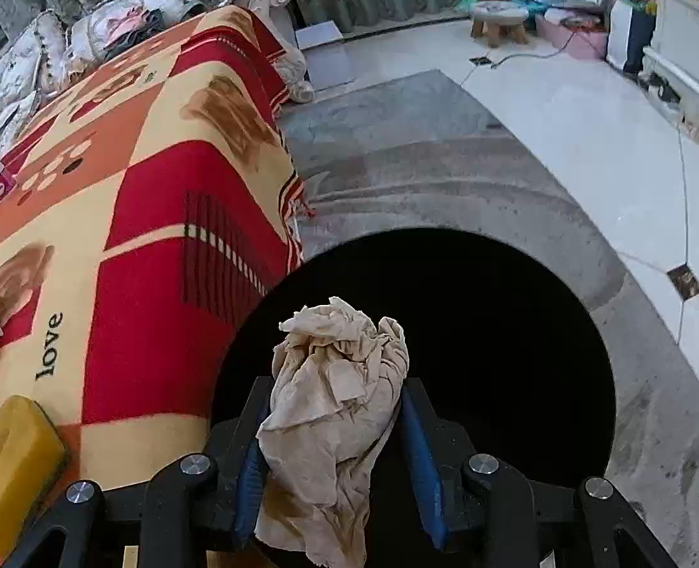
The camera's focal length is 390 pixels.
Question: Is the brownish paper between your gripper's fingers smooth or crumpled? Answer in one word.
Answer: Crumpled

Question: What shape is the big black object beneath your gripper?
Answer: Round, like a circle

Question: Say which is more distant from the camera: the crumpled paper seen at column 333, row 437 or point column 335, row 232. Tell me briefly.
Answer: Probably point column 335, row 232.

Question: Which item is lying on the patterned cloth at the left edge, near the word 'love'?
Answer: A yellow sponge

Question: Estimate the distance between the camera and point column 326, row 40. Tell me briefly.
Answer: Looks like 1235 mm.

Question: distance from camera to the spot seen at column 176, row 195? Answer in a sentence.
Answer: The depth is 286 mm.

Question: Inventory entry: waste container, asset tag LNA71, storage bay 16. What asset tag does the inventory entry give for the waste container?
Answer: The waste container's asset tag is LNA71.

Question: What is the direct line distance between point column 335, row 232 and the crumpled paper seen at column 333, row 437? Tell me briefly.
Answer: About 819 mm, straight-line.

